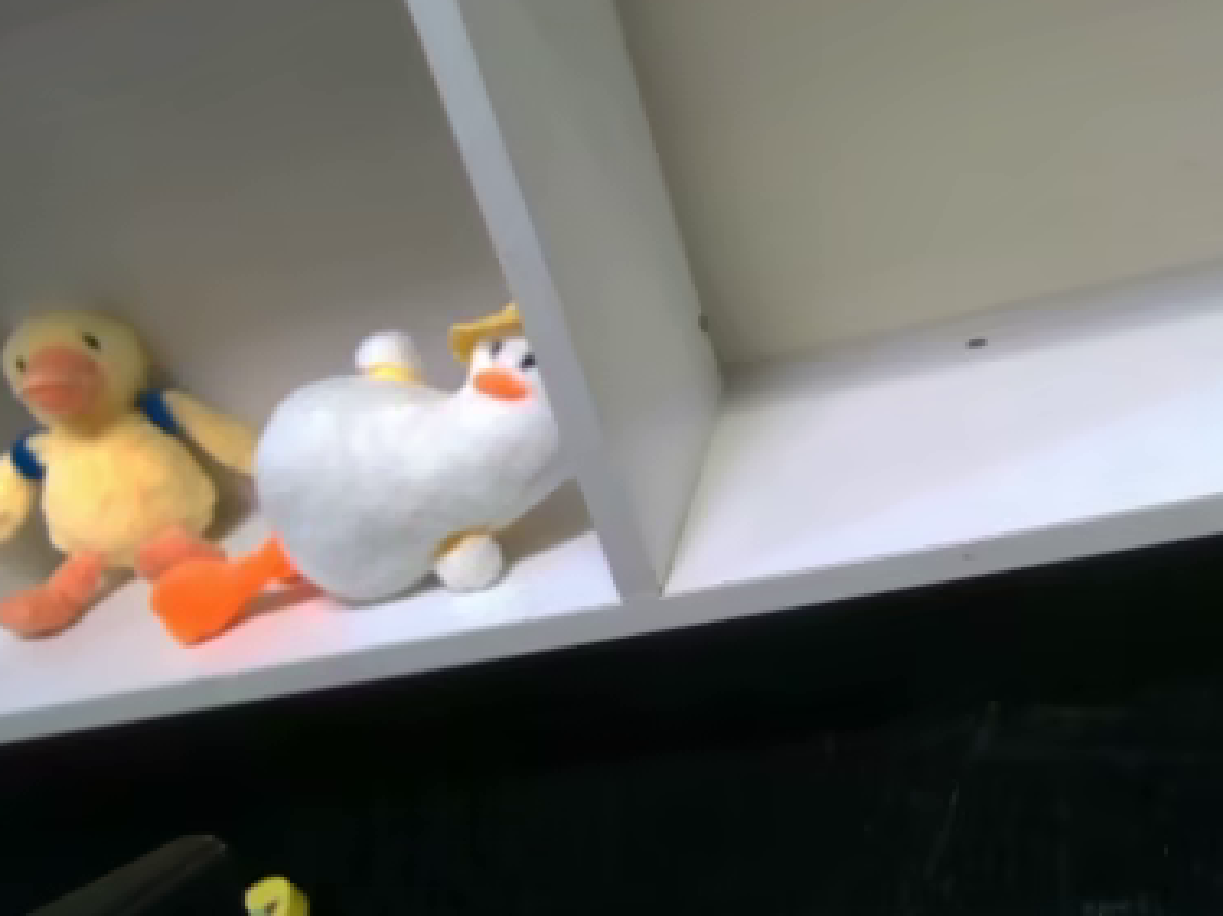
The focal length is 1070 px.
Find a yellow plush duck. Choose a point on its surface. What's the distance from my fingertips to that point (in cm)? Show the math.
Where the fingertips would meet: pixel (757, 870), depth ≈ 9.9 cm
Yellow plush duck: pixel (112, 467), depth ≈ 43.1 cm
Forward = object depth − fingertip depth = 43.1 − 9.9 = 33.2 cm
Right of the fingertips ≈ -26.1 cm
Down from the fingertips ≈ -6.1 cm
Distance = √(forward² + right² + down²) = √(33.2² + (-26.1)² + (-6.1)²) = 42.7 cm
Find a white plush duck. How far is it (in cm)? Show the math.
Location: (402, 467)
Edges: (328, 381), (371, 598)
Span in the image = √((371 − 328)² + (598 − 381)²) = 221 px
Actual span ≈ 7.4 cm
Distance = focal length × actual span ÷ span in the image = 1070 × 7.4 ÷ 221 = 35.8 cm
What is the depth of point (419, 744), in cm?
45.0
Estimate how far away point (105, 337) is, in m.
0.44
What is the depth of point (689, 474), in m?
0.38
